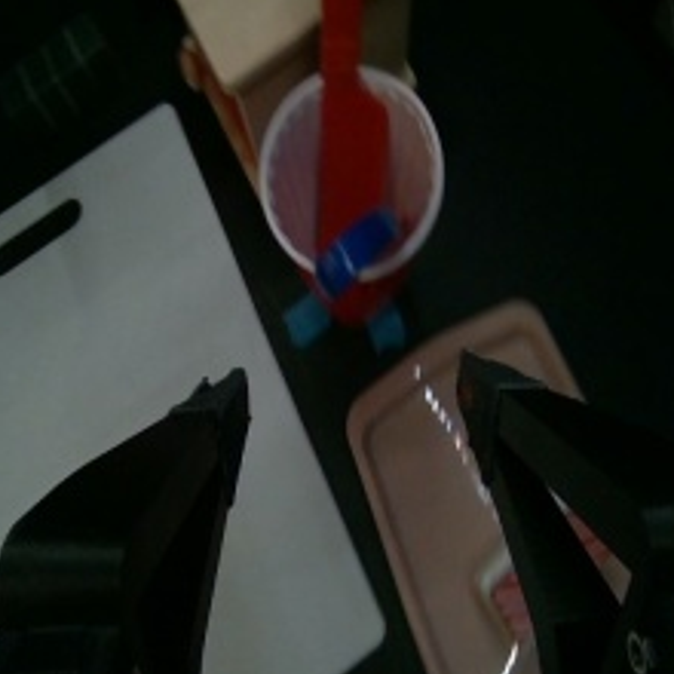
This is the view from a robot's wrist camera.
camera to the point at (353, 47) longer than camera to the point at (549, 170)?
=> no
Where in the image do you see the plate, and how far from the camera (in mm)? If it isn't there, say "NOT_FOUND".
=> (436, 488), 313 mm
